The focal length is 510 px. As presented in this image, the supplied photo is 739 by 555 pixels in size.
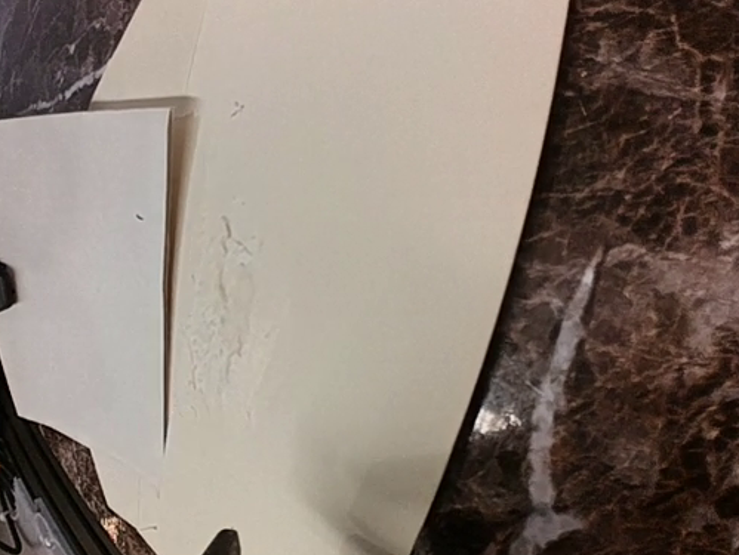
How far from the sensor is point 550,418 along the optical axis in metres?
0.080

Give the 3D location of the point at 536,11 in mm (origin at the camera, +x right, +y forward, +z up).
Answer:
(30, 78, 46)

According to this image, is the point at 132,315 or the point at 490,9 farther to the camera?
the point at 132,315

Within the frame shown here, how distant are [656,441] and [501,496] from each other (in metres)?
0.030

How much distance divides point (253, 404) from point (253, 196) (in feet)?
0.169

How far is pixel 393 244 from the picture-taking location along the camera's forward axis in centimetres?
9.7

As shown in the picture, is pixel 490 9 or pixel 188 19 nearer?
pixel 490 9

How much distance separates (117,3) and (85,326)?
135 mm

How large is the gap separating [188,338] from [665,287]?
0.391 feet

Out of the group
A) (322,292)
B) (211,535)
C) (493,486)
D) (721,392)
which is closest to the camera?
(721,392)

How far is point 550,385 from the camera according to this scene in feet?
0.263

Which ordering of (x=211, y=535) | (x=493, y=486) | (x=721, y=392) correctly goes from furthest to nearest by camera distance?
(x=211, y=535) → (x=493, y=486) → (x=721, y=392)

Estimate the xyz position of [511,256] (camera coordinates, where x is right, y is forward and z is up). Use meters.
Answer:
(0.024, 0.083, 0.004)

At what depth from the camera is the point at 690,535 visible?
64 millimetres

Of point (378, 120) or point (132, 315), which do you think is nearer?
point (378, 120)

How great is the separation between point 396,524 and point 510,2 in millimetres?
104

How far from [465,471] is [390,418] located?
1.8 centimetres

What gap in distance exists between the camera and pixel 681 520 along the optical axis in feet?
0.215

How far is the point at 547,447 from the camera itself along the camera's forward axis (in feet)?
0.263

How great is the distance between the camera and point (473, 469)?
0.089m

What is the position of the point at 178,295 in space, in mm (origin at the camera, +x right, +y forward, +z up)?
(-55, 139, -5)

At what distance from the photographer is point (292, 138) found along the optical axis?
112 mm

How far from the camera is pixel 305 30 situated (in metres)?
0.109
